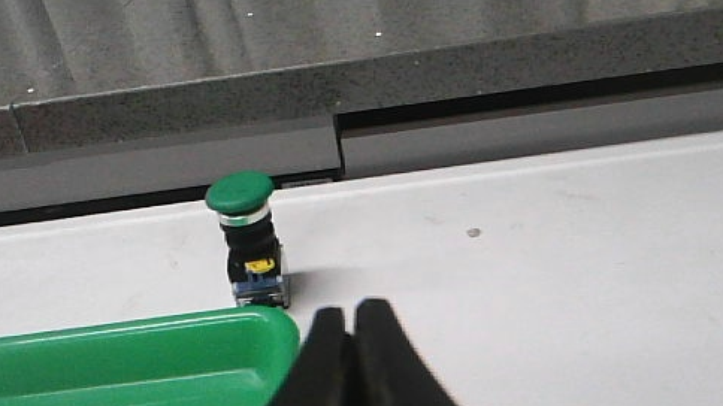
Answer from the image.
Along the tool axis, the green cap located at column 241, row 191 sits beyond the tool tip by 276 mm.
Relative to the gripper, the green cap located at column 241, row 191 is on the left.
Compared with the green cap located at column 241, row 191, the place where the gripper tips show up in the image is lower.
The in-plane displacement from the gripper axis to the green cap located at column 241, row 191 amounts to 62 mm to the left and 89 mm down.
